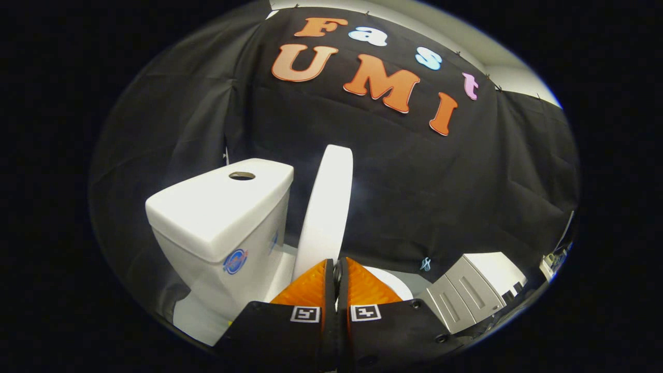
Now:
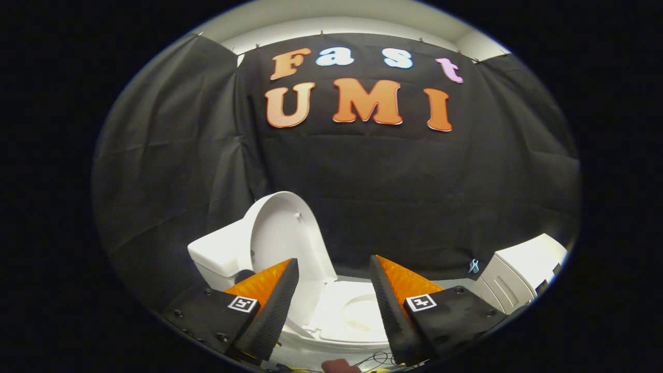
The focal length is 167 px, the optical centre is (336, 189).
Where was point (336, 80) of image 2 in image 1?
[361, 54]
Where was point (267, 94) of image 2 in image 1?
[283, 47]
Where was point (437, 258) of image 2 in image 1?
[393, 248]
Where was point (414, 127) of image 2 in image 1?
[416, 120]
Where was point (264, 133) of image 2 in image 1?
[261, 81]
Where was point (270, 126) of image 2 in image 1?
[271, 76]
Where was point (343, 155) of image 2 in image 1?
[337, 124]
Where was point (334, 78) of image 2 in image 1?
[360, 52]
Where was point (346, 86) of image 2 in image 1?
[369, 62]
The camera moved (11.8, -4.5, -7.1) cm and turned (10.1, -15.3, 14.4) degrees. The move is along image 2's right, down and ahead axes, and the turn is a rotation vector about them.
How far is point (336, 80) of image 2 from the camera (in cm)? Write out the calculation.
Match in image 1: (361, 54)
Lens distortion: too large to triangulate
Depth by eye ~ 84.2 cm
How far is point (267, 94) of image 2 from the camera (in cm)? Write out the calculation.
Match in image 1: (283, 47)
Lens distortion: too large to triangulate
Depth by eye ~ 92.8 cm
